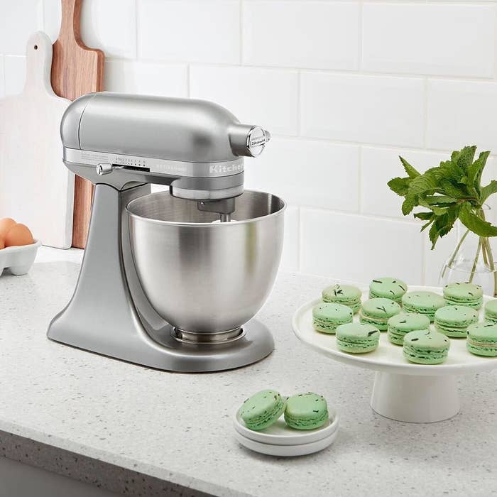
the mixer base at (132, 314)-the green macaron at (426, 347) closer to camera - The green macaron.
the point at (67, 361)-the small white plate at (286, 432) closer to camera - The small white plate at (286, 432).
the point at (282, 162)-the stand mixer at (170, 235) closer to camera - The stand mixer at (170, 235).
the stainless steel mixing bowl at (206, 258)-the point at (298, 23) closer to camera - The stainless steel mixing bowl at (206, 258).
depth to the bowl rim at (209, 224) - 140.0 centimetres.
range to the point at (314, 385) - 142.6 centimetres.
